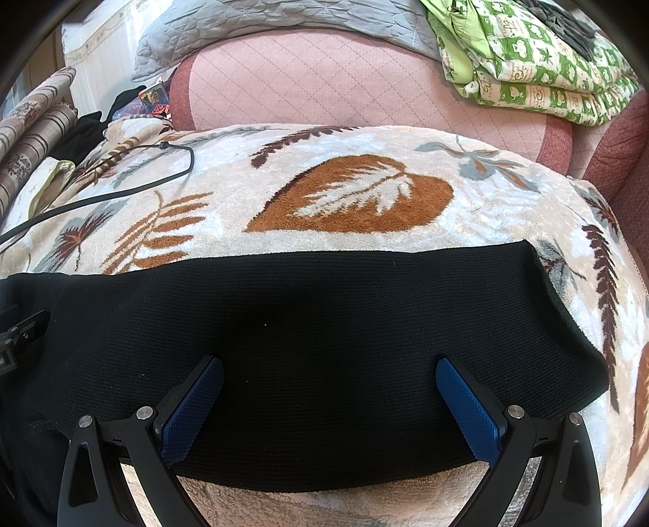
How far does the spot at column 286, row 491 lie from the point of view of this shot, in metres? 0.078 metres
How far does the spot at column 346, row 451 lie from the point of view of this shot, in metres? 0.082 metres
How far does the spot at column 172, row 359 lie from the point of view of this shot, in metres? 0.101 metres
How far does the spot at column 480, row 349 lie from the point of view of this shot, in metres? 0.101 metres
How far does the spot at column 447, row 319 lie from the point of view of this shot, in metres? 0.112 metres
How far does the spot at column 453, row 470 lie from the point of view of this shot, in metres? 0.075 metres
